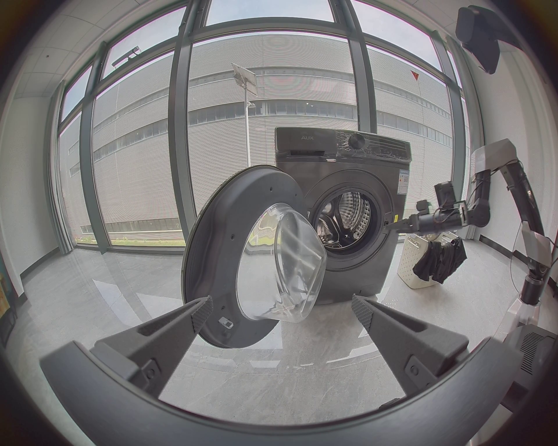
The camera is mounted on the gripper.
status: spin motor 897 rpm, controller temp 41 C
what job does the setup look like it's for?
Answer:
doing laundry
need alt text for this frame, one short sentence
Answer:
A gripper's fisheye view of a dark front-loading washing machine with its door open, in front of tall windows.
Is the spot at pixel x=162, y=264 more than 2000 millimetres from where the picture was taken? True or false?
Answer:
False
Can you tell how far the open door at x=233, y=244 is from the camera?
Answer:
About 230 millimetres
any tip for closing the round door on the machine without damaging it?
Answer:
push the rim gently, don't force the hinge
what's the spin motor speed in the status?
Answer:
897 rpm
